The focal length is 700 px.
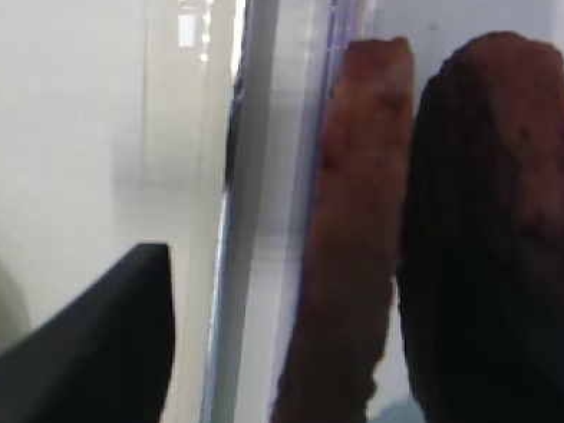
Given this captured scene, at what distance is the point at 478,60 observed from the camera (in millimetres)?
134

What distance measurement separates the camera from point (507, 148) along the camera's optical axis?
0.114 meters

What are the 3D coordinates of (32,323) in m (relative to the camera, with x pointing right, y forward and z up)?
(-0.071, 0.208, -0.031)

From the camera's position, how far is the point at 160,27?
0.183m

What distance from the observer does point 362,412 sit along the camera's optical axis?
0.118 metres

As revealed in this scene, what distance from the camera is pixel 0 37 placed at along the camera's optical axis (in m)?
0.182

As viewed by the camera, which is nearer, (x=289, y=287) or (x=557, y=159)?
(x=557, y=159)

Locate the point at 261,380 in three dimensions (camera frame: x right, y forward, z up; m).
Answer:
(-0.006, 0.219, -0.051)

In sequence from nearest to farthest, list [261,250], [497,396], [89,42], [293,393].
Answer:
[497,396]
[293,393]
[89,42]
[261,250]

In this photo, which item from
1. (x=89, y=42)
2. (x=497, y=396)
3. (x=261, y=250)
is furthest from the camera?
(x=261, y=250)

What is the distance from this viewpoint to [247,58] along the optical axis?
18.7cm

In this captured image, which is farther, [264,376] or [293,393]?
[264,376]

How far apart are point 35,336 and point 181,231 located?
0.112m

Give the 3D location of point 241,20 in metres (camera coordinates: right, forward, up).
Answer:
(-0.011, 0.183, 0.051)

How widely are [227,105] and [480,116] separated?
83mm

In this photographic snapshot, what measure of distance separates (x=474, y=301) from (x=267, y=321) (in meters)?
0.117

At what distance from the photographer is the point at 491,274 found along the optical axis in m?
0.105

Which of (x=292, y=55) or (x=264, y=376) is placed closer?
(x=292, y=55)

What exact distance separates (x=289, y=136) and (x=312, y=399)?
3.69 inches

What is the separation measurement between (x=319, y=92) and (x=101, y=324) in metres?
0.115

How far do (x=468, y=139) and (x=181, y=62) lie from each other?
8.7cm

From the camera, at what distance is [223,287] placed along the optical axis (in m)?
0.207

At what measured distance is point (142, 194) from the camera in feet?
0.648
